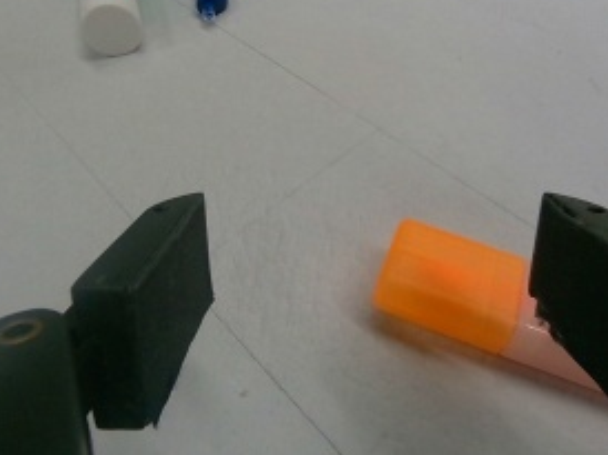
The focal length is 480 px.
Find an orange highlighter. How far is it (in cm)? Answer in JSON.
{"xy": [453, 280], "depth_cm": 12.6}
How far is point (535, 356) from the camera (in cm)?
12.2
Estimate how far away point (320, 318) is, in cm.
14.0
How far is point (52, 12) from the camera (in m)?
0.252
